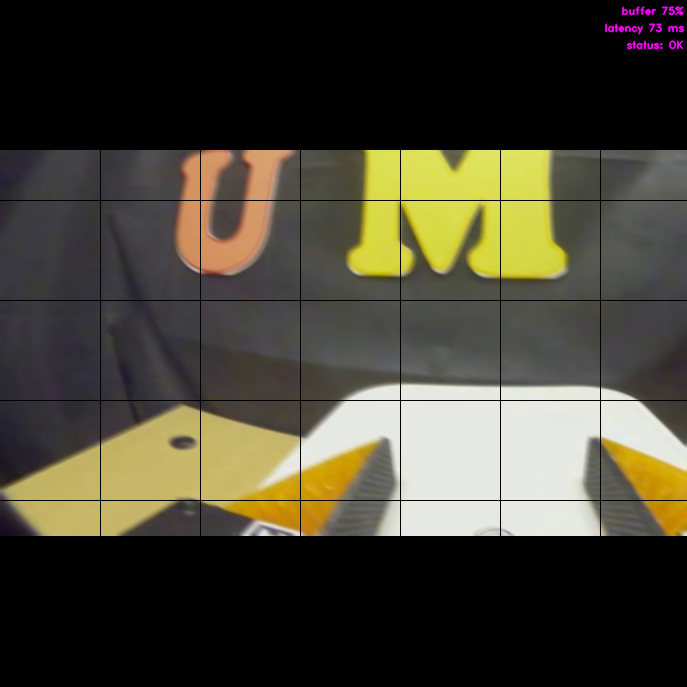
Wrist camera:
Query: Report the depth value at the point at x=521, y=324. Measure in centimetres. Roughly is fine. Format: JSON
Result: {"answer_cm": 53}
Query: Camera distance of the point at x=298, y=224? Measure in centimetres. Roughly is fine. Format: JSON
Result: {"answer_cm": 66}
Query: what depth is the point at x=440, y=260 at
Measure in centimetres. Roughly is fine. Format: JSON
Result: {"answer_cm": 56}
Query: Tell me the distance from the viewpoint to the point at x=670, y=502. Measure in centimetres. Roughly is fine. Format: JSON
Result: {"answer_cm": 7}
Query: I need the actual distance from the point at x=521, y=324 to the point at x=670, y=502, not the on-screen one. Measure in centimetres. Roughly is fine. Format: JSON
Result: {"answer_cm": 49}
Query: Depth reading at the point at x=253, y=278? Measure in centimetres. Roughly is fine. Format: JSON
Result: {"answer_cm": 72}
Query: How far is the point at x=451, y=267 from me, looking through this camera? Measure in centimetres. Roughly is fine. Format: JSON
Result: {"answer_cm": 56}
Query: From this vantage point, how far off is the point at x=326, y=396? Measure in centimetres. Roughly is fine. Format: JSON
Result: {"answer_cm": 71}
